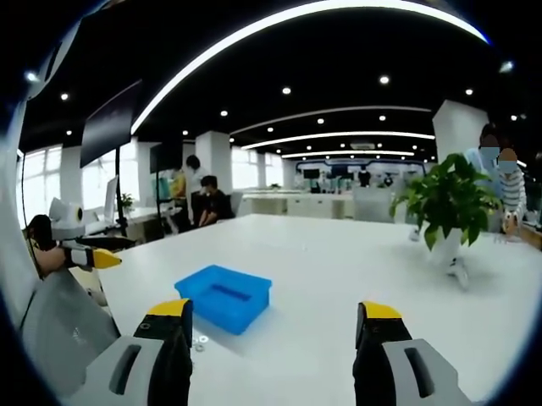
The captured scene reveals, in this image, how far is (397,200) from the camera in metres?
0.526

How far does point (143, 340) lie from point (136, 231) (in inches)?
118.90

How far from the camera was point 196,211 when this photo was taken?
93.91 inches

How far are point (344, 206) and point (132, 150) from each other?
4990 mm

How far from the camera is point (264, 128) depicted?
4464 millimetres

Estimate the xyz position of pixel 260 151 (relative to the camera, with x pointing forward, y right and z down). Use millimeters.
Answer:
(5262, -401, -2028)

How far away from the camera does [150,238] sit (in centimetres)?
229.9

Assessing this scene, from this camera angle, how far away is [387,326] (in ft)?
0.295

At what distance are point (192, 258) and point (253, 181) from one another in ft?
16.317

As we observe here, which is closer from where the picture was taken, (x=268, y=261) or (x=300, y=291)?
(x=300, y=291)

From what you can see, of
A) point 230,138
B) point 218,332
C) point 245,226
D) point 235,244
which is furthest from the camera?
point 230,138

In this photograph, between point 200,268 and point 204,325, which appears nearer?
point 204,325

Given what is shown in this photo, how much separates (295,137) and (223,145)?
6.673ft

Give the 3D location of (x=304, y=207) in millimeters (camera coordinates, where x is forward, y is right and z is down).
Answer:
(2886, 504, -160)

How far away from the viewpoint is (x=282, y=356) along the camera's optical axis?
20.3 cm

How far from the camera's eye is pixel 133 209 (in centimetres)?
250.0

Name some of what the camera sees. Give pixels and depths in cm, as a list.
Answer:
- washers [201,340]: 22.6 cm
- container [225,296]: 35.7 cm

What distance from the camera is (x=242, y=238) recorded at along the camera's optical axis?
2.601 feet
